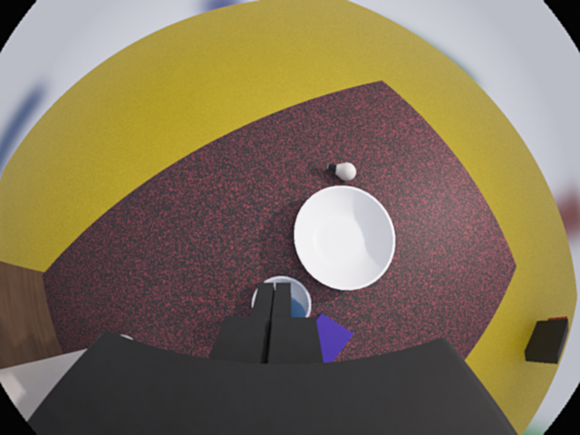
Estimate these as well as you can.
A straight line from the bowl at pixel (344, 237) to the bulb at pixel (342, 170) would be 12 centimetres long.
The straight-line distance between pixel (242, 249) and the tile at pixel (332, 337) is 20 centimetres.
The scene depth at pixel (509, 251) is 34 centimetres.
